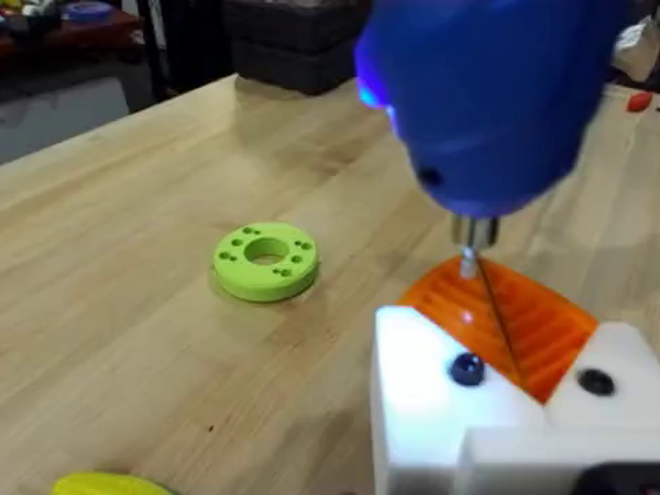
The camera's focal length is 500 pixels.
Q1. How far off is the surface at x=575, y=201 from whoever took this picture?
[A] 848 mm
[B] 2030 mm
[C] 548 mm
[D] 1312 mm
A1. C

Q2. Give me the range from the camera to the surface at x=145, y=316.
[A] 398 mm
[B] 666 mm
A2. A

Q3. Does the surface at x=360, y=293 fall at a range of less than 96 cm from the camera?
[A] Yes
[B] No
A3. A

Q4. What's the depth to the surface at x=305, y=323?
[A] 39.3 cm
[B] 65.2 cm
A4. A

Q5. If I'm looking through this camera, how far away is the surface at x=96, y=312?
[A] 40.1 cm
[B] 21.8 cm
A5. A

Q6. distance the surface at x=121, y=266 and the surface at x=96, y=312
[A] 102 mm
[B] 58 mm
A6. B

